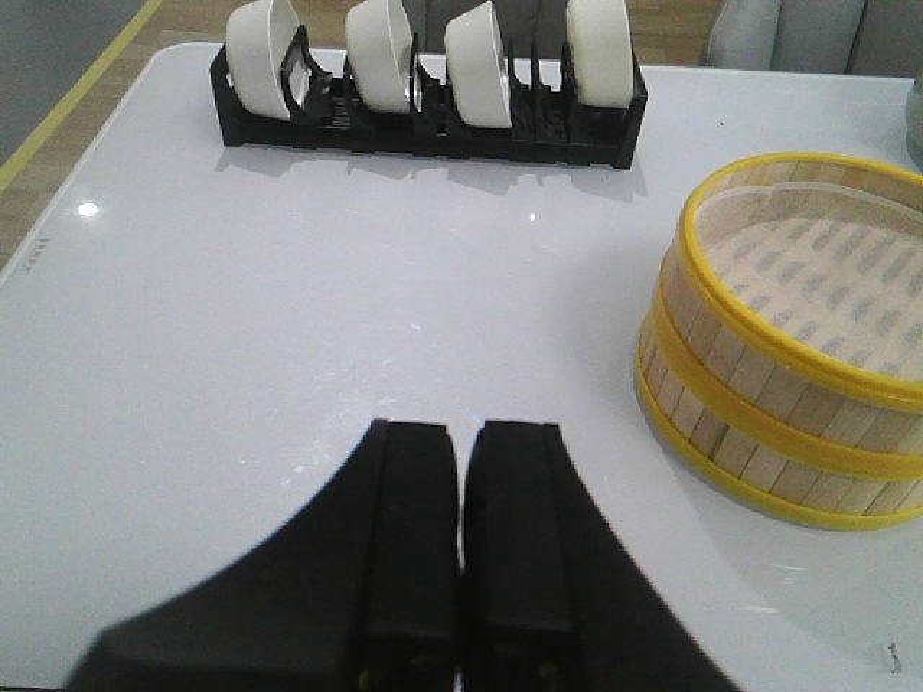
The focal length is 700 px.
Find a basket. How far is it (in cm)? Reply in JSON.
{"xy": [780, 346], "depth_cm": 36.2}
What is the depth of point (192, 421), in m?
0.463
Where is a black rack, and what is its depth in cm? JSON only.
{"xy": [555, 130], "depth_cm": 70.0}
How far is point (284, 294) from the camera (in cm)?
55.1
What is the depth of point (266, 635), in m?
0.066
